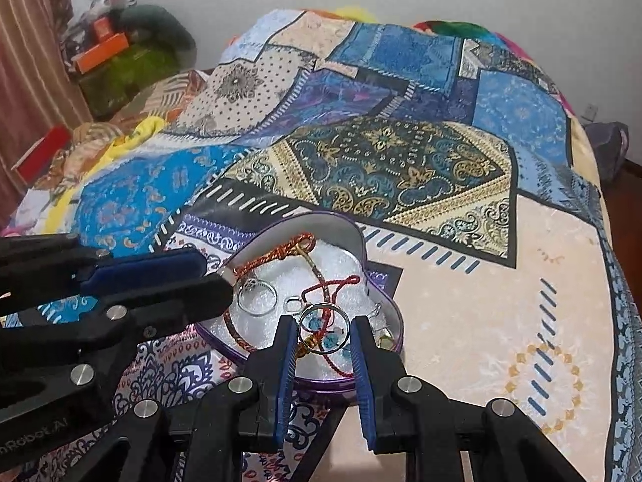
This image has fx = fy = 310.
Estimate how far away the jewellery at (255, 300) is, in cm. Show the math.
Physical size ≈ 2.0 cm
Endpoints: (249, 314), (265, 280)
Size in pixels = √((265 - 249)² + (314 - 280)²) = 38 px
Distance = focal length × physical size / size in pixels = 310 × 2.0 / 38 = 16.3 cm
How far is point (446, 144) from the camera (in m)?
0.247
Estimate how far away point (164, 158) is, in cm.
31.8
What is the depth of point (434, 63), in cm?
52.5
